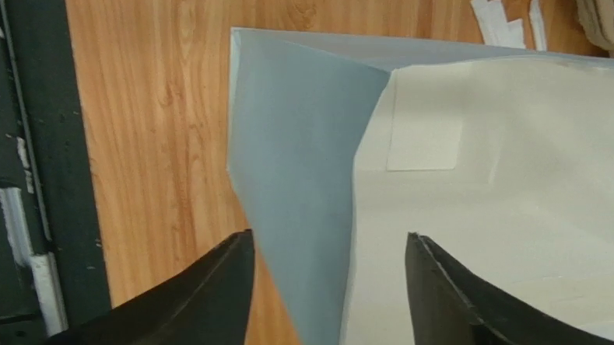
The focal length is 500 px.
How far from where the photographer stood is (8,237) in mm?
367

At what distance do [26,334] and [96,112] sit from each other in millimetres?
181

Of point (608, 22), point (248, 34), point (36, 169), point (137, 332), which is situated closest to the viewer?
point (137, 332)

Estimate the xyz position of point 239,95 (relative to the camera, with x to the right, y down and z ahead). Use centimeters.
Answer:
(-4.7, -5.4, 35.5)

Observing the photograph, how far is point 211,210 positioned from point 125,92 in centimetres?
11.2

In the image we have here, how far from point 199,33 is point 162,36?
0.085ft

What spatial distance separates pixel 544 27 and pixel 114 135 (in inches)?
15.01

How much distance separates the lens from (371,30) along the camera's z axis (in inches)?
15.86

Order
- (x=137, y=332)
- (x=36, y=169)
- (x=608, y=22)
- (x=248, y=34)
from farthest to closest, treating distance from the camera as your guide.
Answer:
(x=608, y=22), (x=36, y=169), (x=248, y=34), (x=137, y=332)

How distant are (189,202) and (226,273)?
0.996ft

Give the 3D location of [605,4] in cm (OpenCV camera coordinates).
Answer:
(24.1, -13.6, 39.4)

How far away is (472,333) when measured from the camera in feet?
0.238

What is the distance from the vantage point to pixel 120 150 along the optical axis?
1.225 ft

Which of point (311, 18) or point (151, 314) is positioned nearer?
point (151, 314)

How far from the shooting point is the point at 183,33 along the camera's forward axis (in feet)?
1.184

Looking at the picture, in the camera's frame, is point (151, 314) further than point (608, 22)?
No

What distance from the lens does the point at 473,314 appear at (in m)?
0.081

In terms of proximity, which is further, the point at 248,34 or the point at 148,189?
the point at 148,189

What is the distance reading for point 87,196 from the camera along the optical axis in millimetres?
379

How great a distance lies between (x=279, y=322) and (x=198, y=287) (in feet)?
1.277

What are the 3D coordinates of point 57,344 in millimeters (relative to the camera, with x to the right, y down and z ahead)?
(-34, 24, 69)

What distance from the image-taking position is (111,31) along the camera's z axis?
347 mm

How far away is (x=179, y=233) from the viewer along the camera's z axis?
1.341 ft
